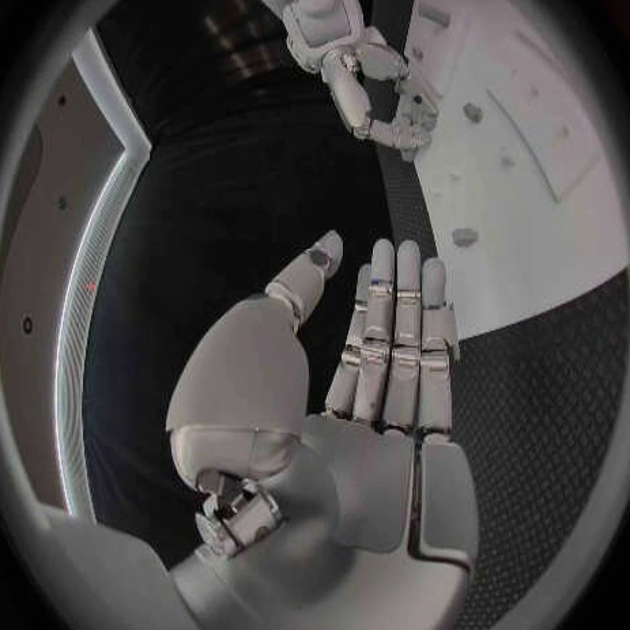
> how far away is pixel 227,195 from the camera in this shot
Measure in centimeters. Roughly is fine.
about 75 cm
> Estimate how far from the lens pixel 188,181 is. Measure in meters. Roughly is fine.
about 0.77 m
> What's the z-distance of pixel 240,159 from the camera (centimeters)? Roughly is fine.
about 80 cm
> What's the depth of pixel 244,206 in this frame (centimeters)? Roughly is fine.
about 73 cm
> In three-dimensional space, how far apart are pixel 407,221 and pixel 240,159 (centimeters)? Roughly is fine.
about 91 cm
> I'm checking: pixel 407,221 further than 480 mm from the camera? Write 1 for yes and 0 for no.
0
